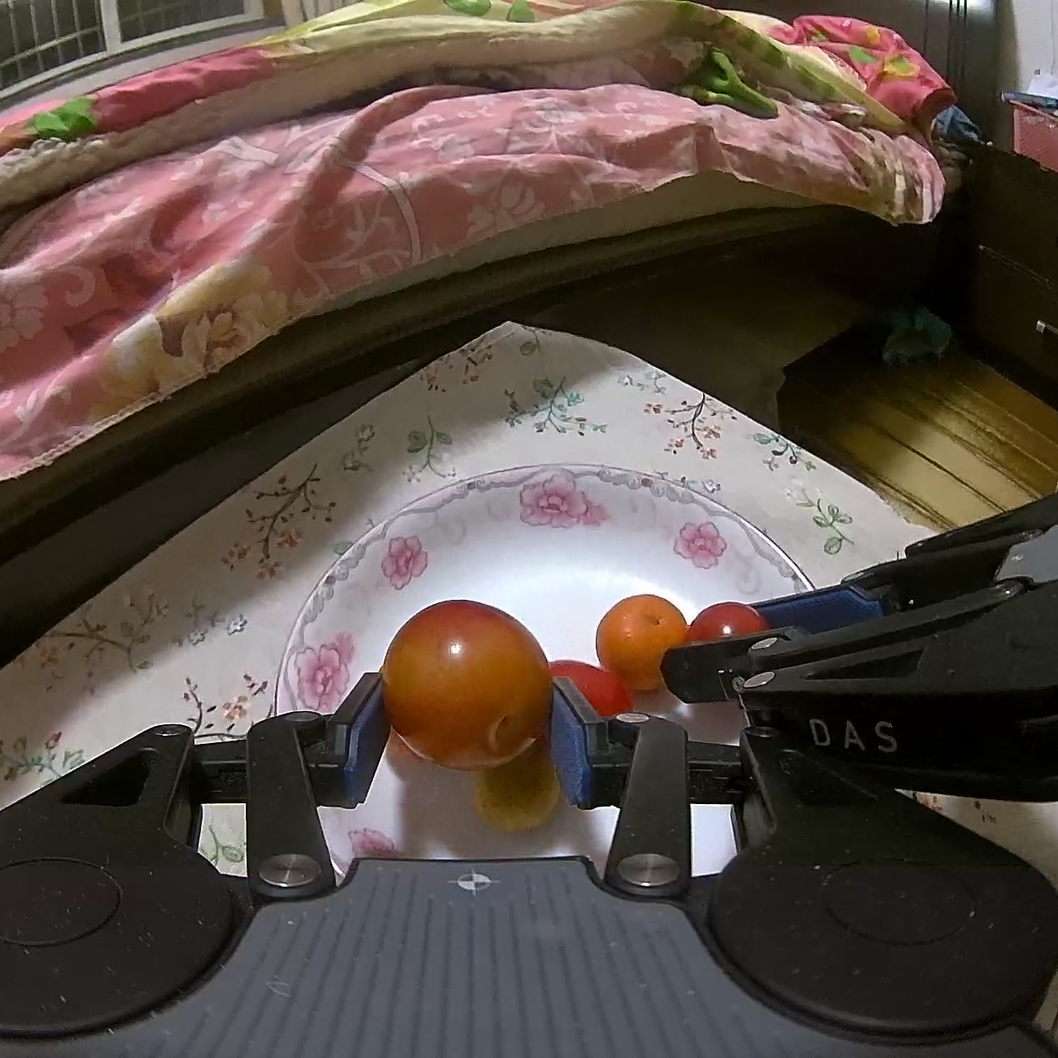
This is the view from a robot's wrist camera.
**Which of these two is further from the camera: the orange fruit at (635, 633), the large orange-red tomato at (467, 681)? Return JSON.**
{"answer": "orange fruit"}

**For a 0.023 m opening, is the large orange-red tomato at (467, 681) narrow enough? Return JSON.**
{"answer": false}

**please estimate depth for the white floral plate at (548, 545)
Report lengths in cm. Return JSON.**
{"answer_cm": 24.0}

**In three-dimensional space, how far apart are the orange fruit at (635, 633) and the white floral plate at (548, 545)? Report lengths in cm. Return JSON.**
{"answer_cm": 6.2}

